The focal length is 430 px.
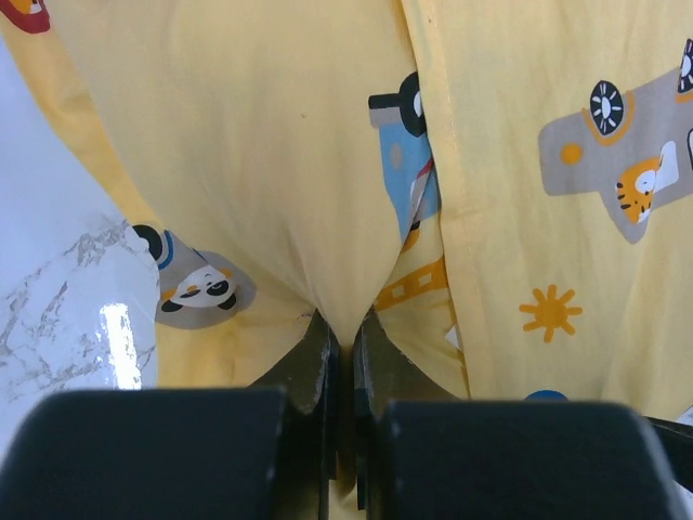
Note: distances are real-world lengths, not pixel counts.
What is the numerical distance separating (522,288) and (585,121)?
61 mm

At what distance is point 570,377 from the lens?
0.490 feet

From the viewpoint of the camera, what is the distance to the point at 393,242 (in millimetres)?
120

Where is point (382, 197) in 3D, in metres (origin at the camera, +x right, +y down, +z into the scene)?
(0.008, -0.017, 0.116)

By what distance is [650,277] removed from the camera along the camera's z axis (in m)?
0.16

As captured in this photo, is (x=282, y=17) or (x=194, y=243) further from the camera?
(x=194, y=243)

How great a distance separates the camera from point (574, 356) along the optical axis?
0.15 meters

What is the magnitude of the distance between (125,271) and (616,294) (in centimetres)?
20.4

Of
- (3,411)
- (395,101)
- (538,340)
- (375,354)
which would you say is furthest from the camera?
(3,411)

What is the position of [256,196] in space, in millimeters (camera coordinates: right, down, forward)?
(-26, -18, 117)

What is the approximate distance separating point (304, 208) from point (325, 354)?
40 mm

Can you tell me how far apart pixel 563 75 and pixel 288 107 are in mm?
94

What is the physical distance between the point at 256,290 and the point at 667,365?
0.16m

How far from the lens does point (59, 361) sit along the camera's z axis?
0.18 m

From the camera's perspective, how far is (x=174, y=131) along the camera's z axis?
120mm

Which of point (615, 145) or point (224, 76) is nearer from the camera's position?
point (224, 76)

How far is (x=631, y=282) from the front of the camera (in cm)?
15.6

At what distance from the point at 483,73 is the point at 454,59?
11 millimetres

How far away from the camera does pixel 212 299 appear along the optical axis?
142 mm

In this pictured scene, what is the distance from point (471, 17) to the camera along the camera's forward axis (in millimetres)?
130

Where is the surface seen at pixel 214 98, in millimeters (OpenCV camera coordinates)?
(-37, -44, 113)

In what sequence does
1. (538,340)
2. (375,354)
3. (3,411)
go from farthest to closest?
(3,411), (538,340), (375,354)

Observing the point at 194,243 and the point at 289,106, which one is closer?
the point at 289,106
